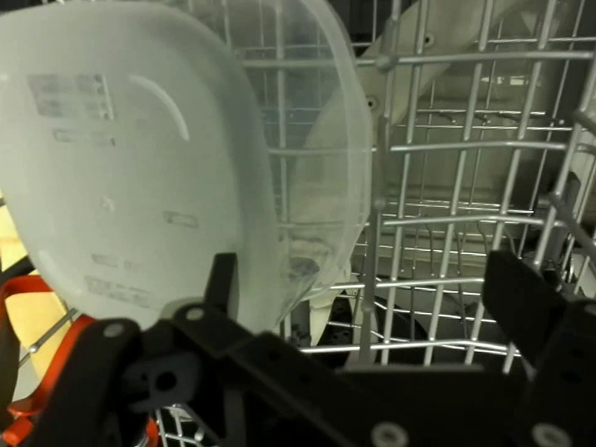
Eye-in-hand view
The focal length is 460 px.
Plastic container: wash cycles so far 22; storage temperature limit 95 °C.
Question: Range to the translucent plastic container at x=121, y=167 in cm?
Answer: 16.5

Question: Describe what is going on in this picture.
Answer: A translucent plastic container sits upside down on the left of a wire rack that looks like the inside of a dishwasher. Dark gripper parts reach in along the bottom of the view, and something red-orange shows at the lower left. Most of the rack on the right is empty.

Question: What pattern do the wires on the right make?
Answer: They cross each other to form an open grid.

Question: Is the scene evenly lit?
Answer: No, the plastic on the left is fairly bright while the lower part and corners are quite dark.

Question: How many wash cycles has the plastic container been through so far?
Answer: It has been through 22 wash cycles.

